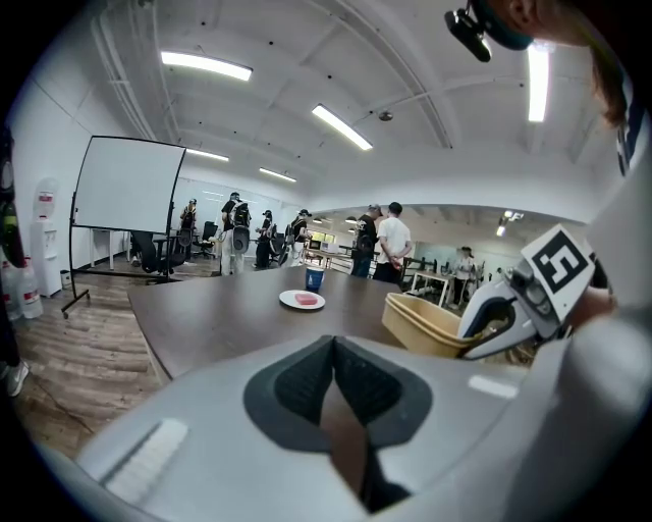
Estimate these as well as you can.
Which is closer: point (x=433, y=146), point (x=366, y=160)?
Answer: Point (x=433, y=146).
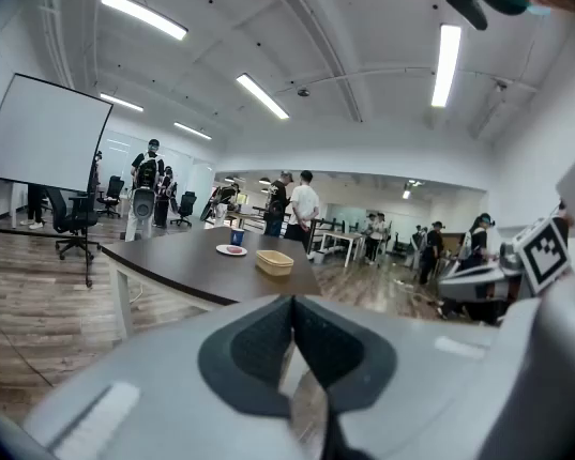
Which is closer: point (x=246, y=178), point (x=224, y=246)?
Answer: Point (x=224, y=246).
